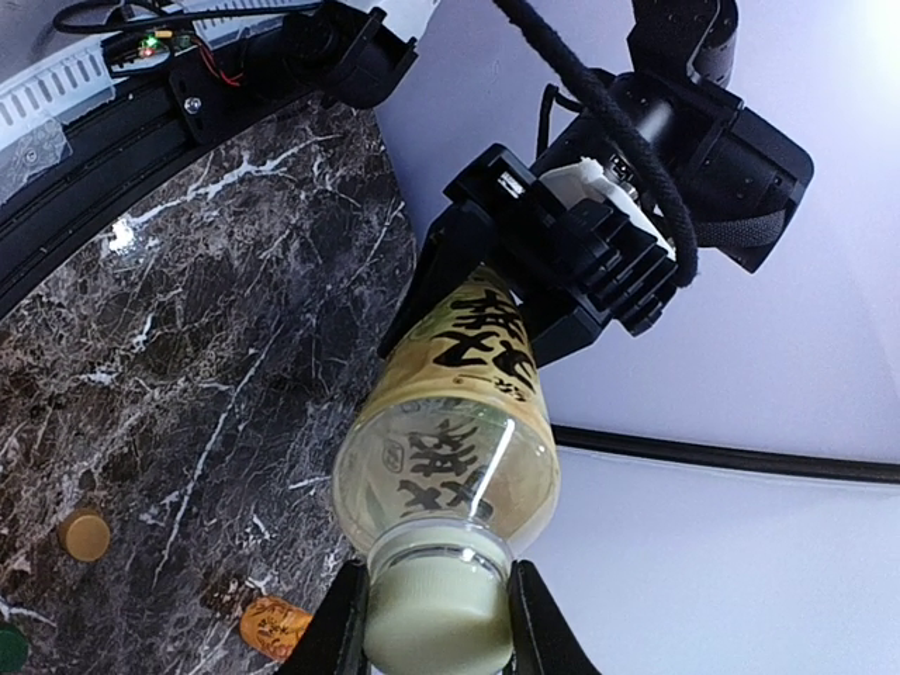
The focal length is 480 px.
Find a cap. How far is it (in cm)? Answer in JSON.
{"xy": [439, 605], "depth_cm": 7.4}
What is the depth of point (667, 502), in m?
0.762
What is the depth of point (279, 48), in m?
0.316
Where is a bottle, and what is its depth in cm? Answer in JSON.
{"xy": [445, 488], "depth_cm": 10.6}
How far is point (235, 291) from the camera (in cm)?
40.0
